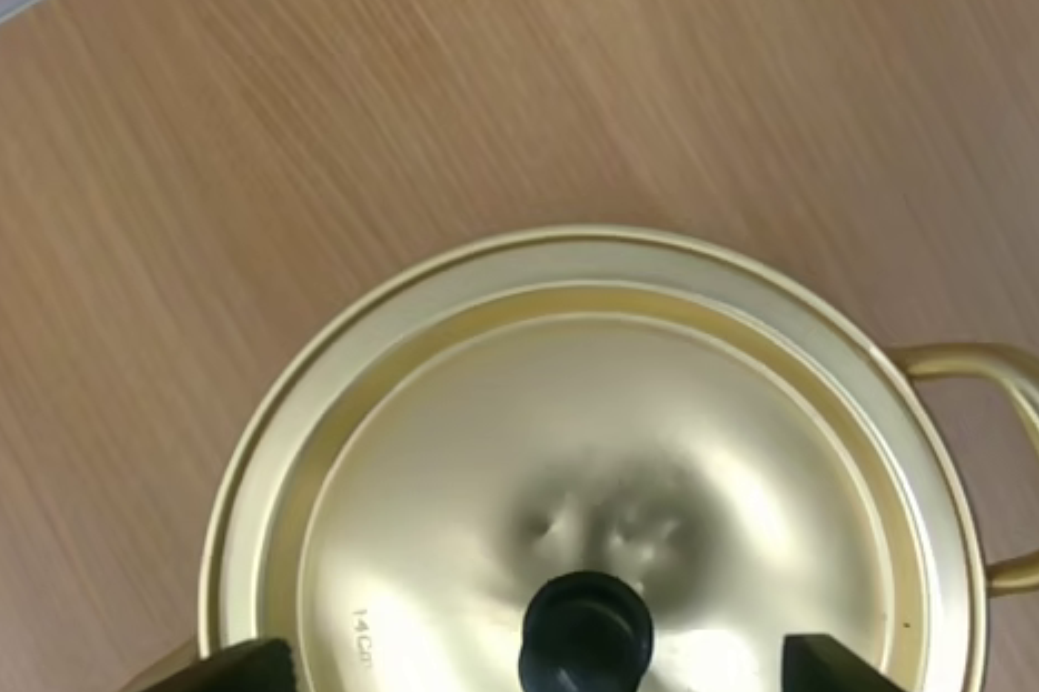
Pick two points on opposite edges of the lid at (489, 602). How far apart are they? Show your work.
True size: about 16.8 cm
Opposite edges: (203, 602), (982, 602)
Size in the image = 982 - 203 = 779 px
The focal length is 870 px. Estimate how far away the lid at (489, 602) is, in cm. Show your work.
Depth = focal length * true size / size in the image = 870 * 16.8 / 779 = 18.8 cm
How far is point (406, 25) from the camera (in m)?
0.25
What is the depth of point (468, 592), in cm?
19.1
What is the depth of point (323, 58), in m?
0.25
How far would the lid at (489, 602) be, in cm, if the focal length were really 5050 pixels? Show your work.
Depth = focal length * true size / size in the image = 5050 * 16.8 / 779 = 108.9 cm
